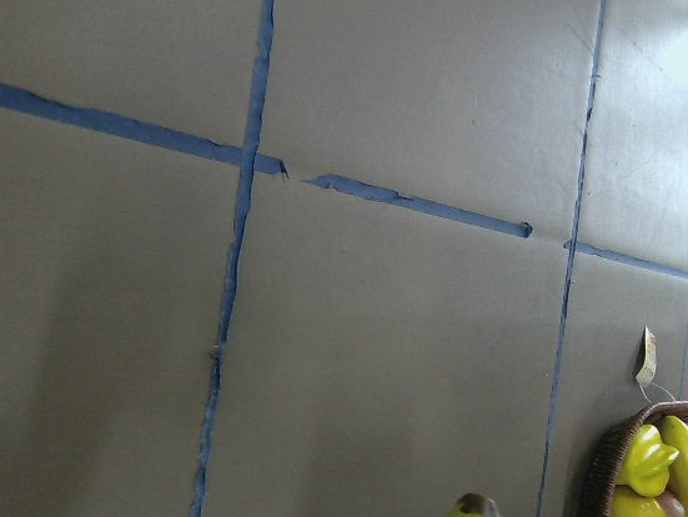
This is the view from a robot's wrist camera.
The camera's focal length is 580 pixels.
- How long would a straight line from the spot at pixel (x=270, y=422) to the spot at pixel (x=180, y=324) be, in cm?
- Roughly 9 cm in a straight line.
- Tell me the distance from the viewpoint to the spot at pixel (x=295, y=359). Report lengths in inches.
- Maybe 14 in.
